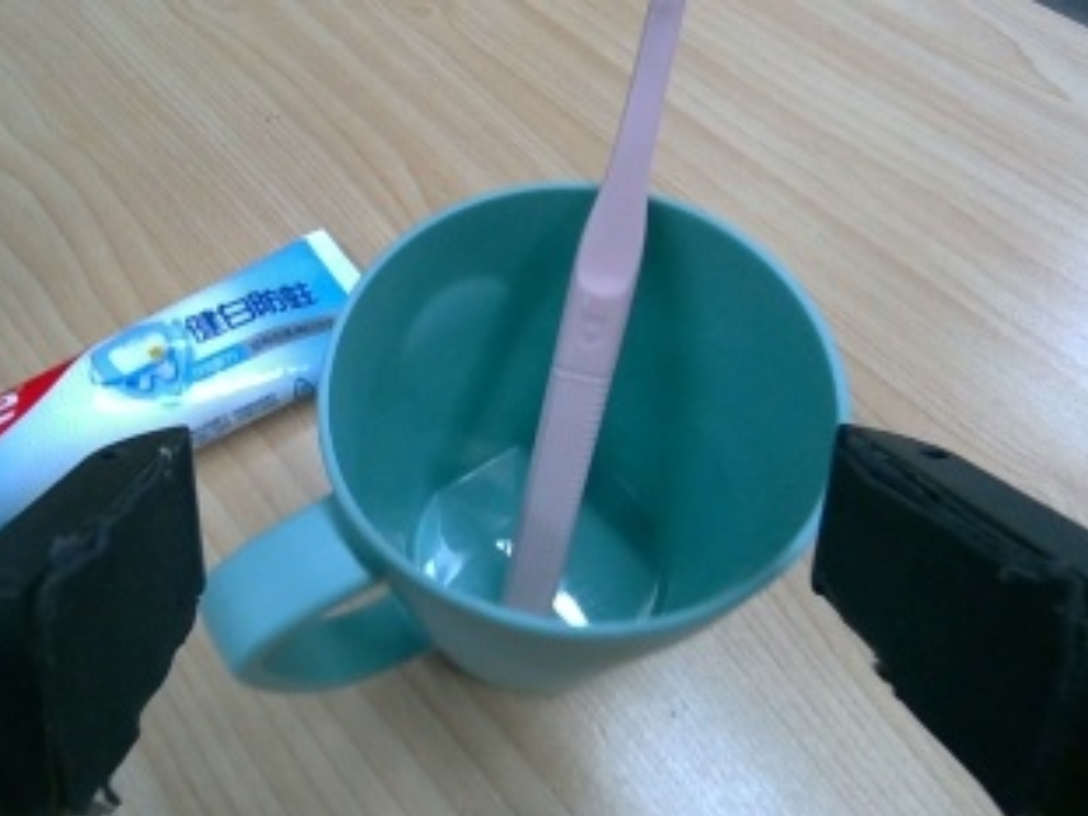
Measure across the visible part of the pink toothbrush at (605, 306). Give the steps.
Physical span: about 1.1 cm
Edges: (569, 298), (627, 312)
Apparent span = sqrt((627 - 569)^2 + (312 - 298)^2) = 60 px
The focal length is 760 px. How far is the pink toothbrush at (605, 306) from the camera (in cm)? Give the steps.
Distance from the camera = focal length * physical span / apparent span = 760 * 1.1 / 60 = 13.9 cm
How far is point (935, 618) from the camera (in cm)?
7.4
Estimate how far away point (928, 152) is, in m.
0.28
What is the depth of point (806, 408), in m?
0.13
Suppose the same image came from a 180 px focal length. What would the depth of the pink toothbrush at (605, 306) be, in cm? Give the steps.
Distance from the camera = focal length * physical span / apparent span = 180 * 1.1 / 60 = 3.3 cm
